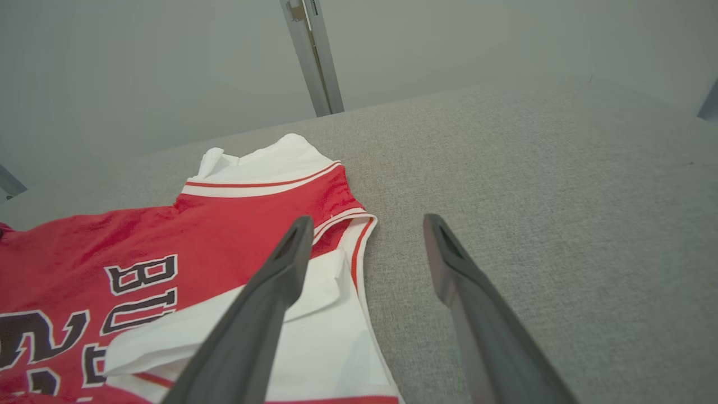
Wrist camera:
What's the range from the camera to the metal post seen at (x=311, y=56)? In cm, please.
62.9

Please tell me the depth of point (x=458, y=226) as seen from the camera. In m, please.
0.197

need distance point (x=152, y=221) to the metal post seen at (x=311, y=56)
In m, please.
0.517

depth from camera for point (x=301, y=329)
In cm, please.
15.4

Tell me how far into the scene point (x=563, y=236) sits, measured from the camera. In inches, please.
7.0

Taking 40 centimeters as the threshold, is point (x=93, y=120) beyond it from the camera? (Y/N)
Y

